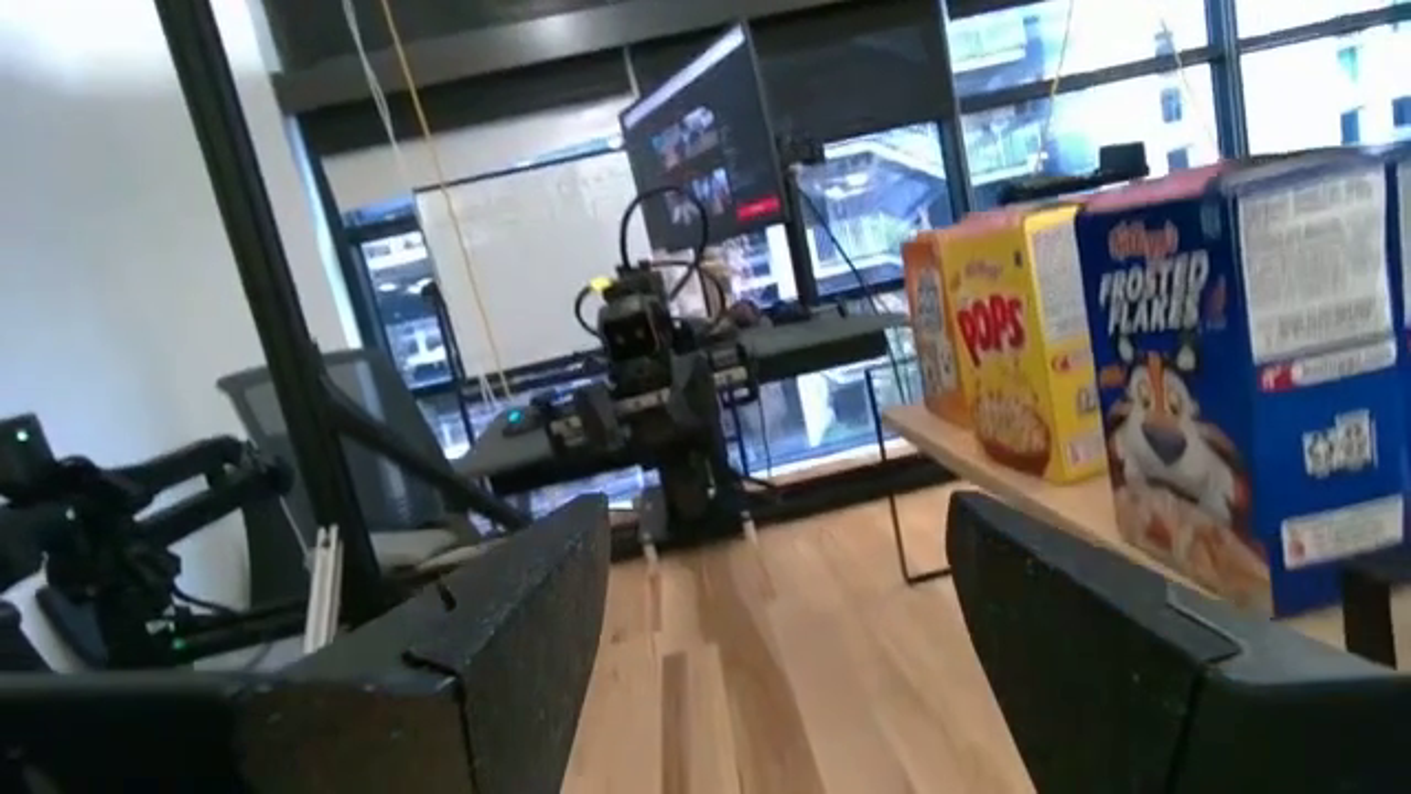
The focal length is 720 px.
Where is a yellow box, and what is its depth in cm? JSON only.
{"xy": [1010, 267], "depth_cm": 32.1}
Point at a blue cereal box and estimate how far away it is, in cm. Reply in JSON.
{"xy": [1237, 290], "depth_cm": 18.0}
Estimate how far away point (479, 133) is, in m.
3.386
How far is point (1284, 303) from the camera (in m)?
0.179
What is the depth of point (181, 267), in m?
2.599
